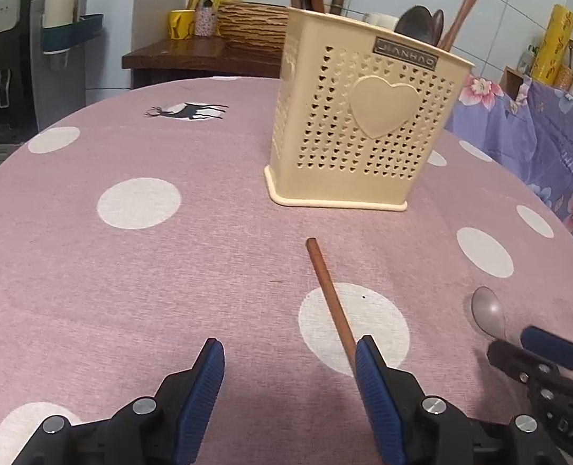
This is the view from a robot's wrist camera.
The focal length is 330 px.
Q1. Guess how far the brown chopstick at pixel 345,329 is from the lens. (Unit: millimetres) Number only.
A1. 180

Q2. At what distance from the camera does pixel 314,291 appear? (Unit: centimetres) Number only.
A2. 20.5

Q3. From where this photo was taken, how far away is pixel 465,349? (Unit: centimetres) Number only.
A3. 18.6

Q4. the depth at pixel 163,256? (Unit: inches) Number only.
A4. 8.1

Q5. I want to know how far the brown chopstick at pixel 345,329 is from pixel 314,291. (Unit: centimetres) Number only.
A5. 3.5

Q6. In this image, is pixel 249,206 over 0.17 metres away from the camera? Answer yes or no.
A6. Yes

